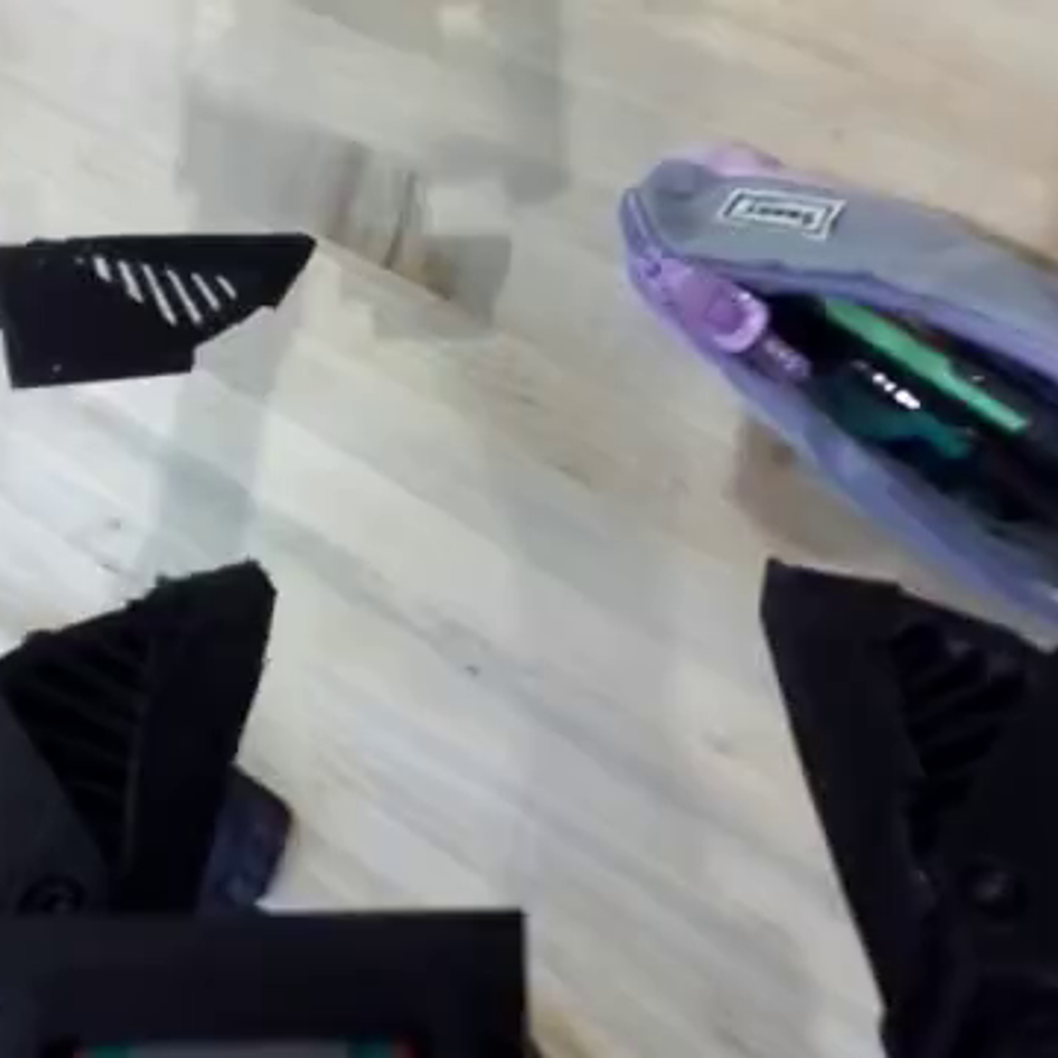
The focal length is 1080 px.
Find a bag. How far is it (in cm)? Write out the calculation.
Location: (938, 371)
Edges: (829, 471), (1015, 244)
Apparent span = sqrt((1015 - 829)^2 + (471 - 244)^2) = 293 px
Real span ≈ 9.3 cm
Depth = focal length * real span / apparent span = 1080 * 9.3 / 293 = 34.3 cm
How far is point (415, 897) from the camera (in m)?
0.56
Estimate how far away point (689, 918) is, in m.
0.49
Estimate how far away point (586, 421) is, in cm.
46.7
